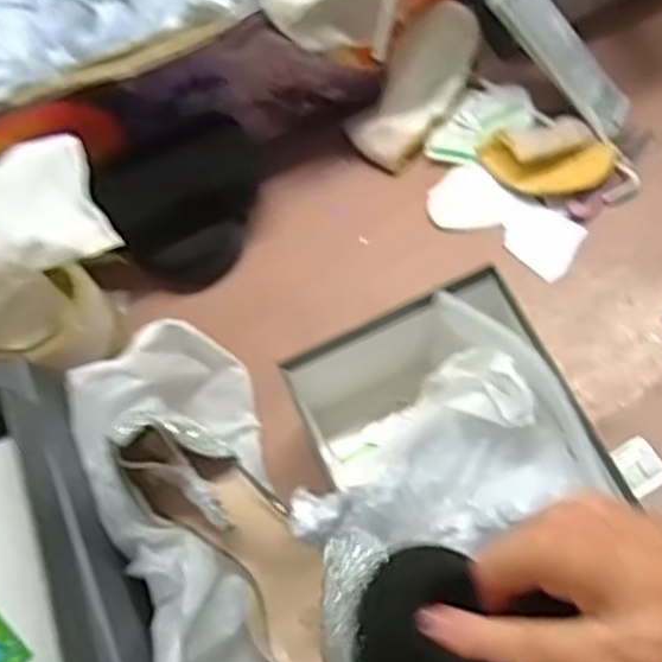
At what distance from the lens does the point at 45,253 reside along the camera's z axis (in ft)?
2.01

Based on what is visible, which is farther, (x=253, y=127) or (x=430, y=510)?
(x=253, y=127)

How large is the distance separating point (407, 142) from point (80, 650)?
43.7 cm

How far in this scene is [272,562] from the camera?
0.54 metres

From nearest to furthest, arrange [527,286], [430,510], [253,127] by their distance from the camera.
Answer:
[430,510]
[527,286]
[253,127]

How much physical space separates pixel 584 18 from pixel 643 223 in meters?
0.19

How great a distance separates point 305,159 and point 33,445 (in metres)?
0.32

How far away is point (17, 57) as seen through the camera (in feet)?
1.99

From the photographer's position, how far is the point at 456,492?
0.53 metres

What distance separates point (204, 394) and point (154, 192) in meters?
0.16

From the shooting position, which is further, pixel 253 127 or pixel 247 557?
pixel 253 127

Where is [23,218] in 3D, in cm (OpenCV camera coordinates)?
(-20.0, -7.1, 61.2)

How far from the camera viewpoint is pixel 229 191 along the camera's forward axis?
68.7 centimetres

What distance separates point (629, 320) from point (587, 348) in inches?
1.52

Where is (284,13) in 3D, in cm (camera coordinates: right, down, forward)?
(-2.6, -20.6, 58.6)

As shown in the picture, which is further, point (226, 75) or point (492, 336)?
point (226, 75)

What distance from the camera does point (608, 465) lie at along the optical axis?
471 millimetres

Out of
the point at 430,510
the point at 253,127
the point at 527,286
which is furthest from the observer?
the point at 253,127

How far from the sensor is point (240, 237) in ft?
2.27

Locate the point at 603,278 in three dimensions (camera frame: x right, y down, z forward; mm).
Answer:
(211, -40, 624)

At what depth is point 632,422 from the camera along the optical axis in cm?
56.4

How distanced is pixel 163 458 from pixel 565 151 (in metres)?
0.38

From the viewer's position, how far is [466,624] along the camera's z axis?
0.909 ft
